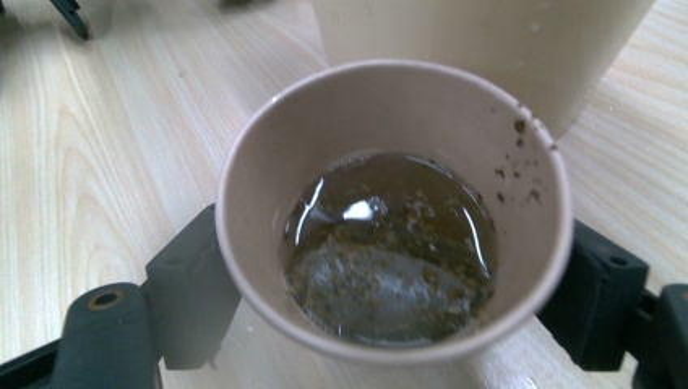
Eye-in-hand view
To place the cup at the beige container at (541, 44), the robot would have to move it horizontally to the right in the image.
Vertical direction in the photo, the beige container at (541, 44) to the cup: down.
